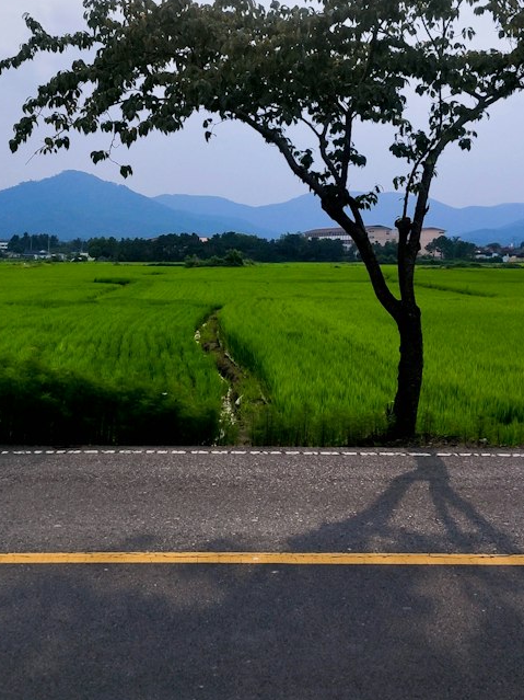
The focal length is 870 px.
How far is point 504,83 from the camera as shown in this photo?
8.92m

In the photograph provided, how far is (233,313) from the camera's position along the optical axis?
2602 cm

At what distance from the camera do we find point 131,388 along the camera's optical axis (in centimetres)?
871

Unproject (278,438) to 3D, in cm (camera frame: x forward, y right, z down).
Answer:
(896, 15, 87)

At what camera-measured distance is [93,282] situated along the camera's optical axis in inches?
1797

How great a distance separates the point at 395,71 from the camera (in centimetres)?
837

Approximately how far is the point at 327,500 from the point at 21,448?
10.0 feet

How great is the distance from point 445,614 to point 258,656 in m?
1.09

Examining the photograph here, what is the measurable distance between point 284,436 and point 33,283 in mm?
38507

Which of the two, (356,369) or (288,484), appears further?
(356,369)

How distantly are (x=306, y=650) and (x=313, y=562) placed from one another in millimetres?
1099

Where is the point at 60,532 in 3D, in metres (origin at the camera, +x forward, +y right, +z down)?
(5.77, -1.32, 1.18)

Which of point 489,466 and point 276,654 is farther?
point 489,466

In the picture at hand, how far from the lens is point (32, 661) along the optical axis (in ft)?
13.4

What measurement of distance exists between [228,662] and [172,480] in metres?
2.99

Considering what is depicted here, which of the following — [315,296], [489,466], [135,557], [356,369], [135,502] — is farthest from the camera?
[315,296]

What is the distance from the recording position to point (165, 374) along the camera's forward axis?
572 inches

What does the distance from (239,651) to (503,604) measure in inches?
59.4

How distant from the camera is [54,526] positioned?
5.90 meters

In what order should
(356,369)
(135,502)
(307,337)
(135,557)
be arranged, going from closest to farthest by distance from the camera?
1. (135,557)
2. (135,502)
3. (356,369)
4. (307,337)

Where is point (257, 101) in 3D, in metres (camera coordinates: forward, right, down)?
(8.44, -0.04, -2.47)

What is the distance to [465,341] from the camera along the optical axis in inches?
799

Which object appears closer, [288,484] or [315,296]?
[288,484]
